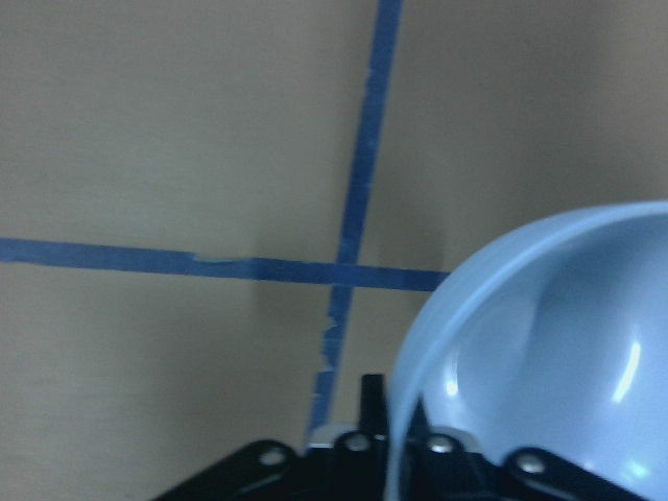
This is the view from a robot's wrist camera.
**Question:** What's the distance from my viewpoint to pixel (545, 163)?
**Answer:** 23.0 cm

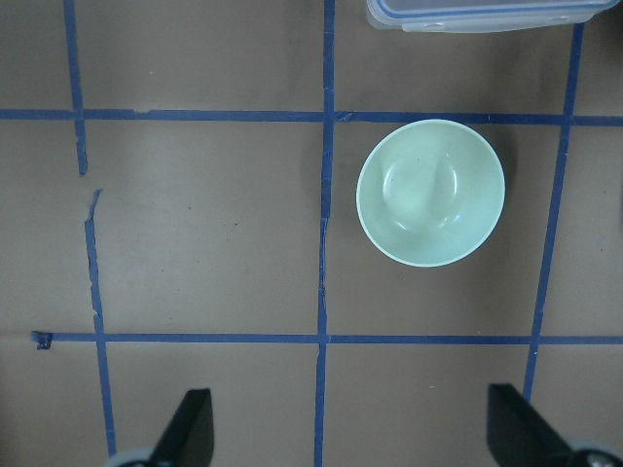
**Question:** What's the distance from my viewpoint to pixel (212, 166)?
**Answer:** 45.8 cm

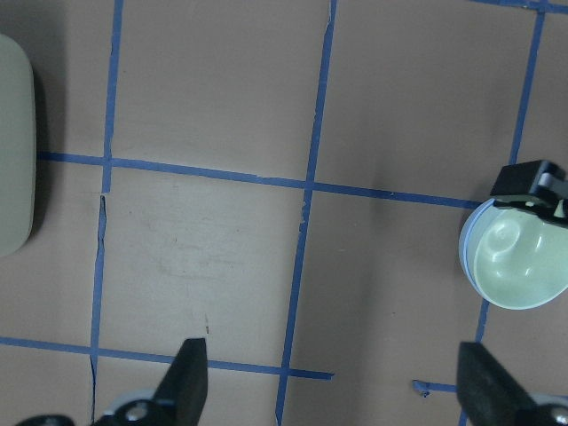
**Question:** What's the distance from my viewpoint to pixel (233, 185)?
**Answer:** 49.7 cm

